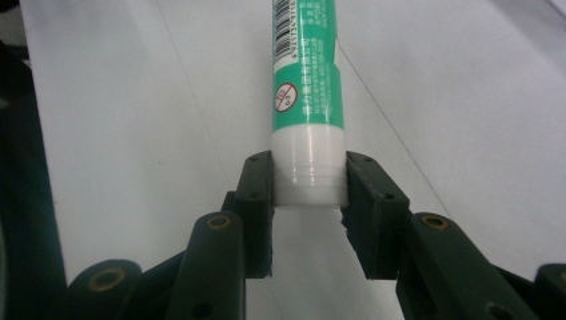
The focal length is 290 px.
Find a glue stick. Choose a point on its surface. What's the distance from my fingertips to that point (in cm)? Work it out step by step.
Where the fingertips would meet: pixel (305, 182), depth ≈ 11.2 cm
Glue stick: pixel (307, 136), depth ≈ 8.6 cm
Ahead = object depth − fingertip depth = 8.6 − 11.2 = -2.6 cm
Right of the fingertips ≈ -0.1 cm
Down from the fingertips ≈ -1.5 cm
Distance = √(ahead² + right² + down²) = √((-2.6)² + (-0.1)² + (-1.5)²) = 3.0 cm
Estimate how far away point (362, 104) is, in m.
0.159
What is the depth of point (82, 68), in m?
0.205
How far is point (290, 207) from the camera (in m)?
0.087
